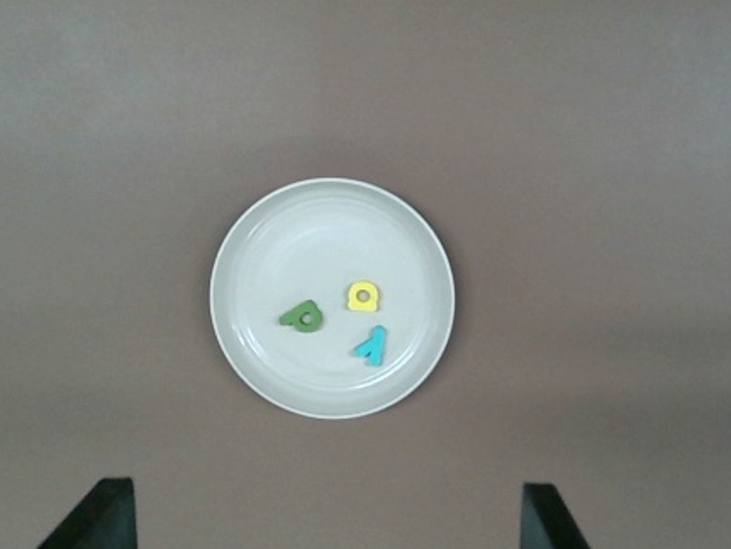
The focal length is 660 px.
distance camera to the beige plate at (x=323, y=229): 21.5 in.
distance camera to point (x=491, y=334): 21.8 in.
distance camera to point (x=499, y=388): 22.1 in.
